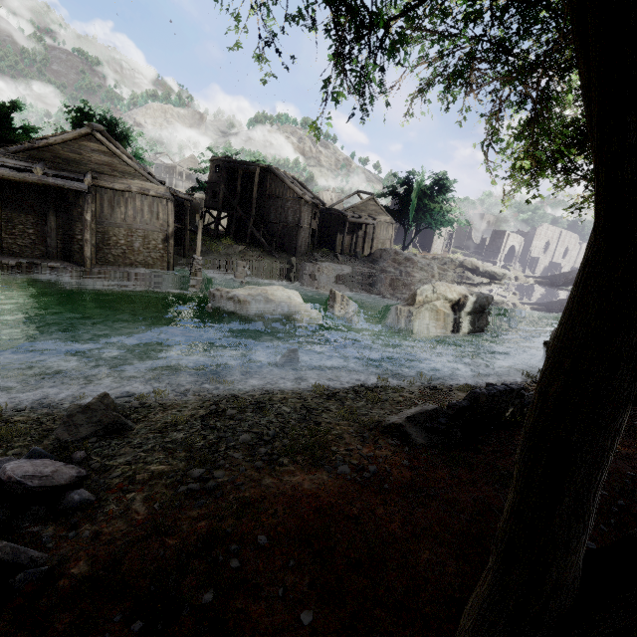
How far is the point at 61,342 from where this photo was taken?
480 inches

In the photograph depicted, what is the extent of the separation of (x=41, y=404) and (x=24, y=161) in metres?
19.7

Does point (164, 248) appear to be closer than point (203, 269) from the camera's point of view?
Yes

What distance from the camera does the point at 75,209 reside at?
20828 mm

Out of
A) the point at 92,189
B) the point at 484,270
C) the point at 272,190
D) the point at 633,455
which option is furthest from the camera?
the point at 484,270

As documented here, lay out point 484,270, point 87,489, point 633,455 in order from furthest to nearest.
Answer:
point 484,270, point 633,455, point 87,489

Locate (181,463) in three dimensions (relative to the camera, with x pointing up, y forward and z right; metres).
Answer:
(-2.30, 5.06, -2.17)

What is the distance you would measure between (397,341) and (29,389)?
16.4 m

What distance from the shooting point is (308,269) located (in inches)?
1335

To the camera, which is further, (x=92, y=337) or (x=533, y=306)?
(x=533, y=306)

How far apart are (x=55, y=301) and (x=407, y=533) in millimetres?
20542

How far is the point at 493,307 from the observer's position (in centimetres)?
2778

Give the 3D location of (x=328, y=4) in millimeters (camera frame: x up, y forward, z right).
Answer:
(2334, 2367, 78)

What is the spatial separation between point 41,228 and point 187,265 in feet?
33.5

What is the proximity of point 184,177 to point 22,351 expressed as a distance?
6811 centimetres

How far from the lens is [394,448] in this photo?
227 inches

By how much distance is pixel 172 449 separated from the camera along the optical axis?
18.0 feet

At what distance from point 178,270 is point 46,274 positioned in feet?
26.7

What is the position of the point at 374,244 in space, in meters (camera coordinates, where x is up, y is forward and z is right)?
(10.89, 46.78, 8.26)

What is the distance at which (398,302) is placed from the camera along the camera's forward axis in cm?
3039

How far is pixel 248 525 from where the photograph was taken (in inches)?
146

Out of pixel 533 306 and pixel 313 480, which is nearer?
pixel 313 480

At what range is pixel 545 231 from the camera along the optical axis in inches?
2525
